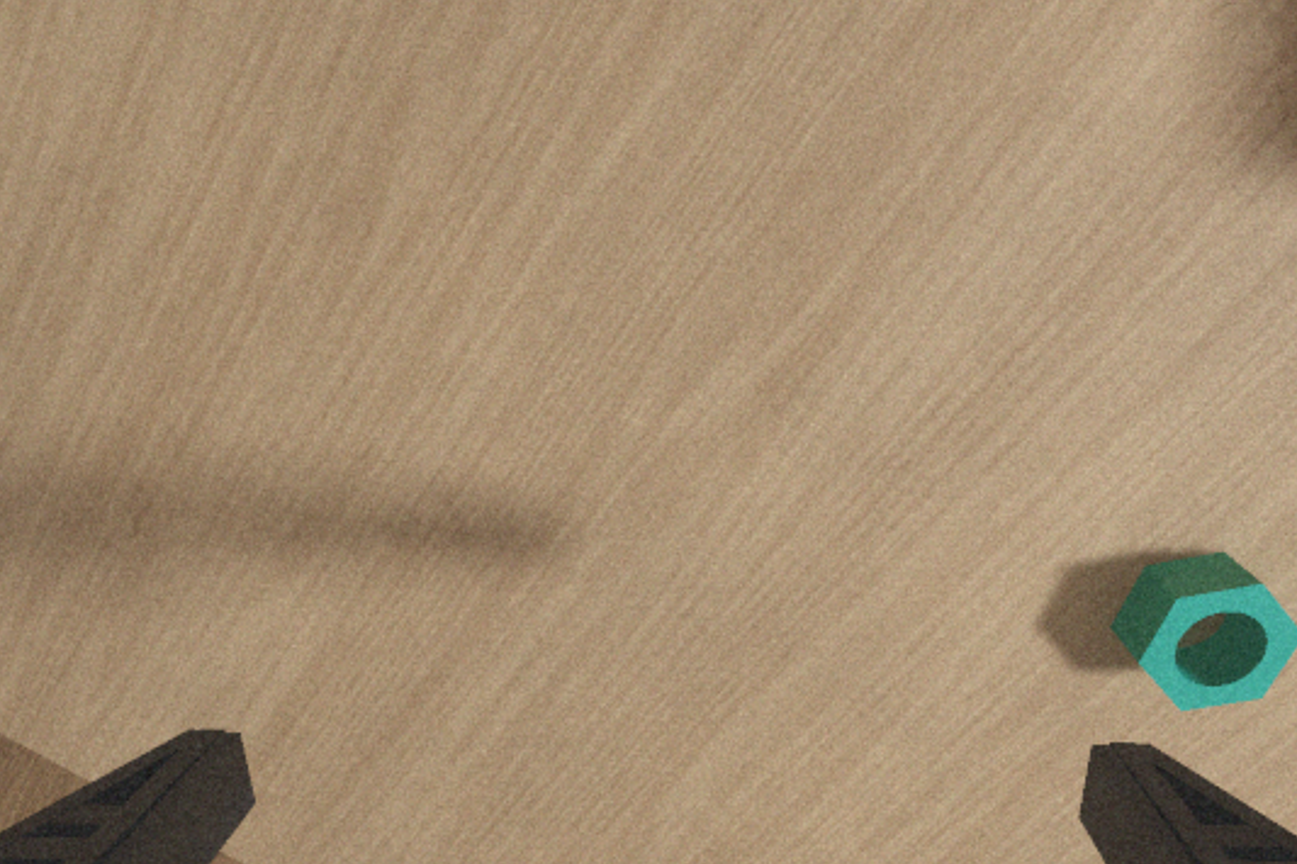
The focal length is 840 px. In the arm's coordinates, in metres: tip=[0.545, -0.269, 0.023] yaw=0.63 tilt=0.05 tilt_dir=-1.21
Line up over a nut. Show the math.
Nut: at (1222, 653)
Spot straight below the gripper: (684, 540)
Gap right in the picture ≈ 0.080 m
Gap up in the picture ≈ -0.015 m
Picture right, in the arm's axes = (cos(yaw), sin(yaw)) = (cos(0.63), sin(0.63)) = (0.808, 0.589)
Picture up, in the arm's axes = (-sin(yaw), cos(yaw)) = (-0.589, 0.808)
Move = gap right * picture right + gap up * picture up = 0.080 * (0.808, 0.589) + (-0.015) * (-0.589, 0.808) = (0.073, 0.035) m
Target = tip + move = (0.545, -0.269) + (0.073, 0.035) = (0.618, -0.234) m
Distance to move = sqrt(0.073^2 + 0.035^2) = 0.081 m
Already lined up (within 0.02 m)? 0.081 >= 0.02, so no
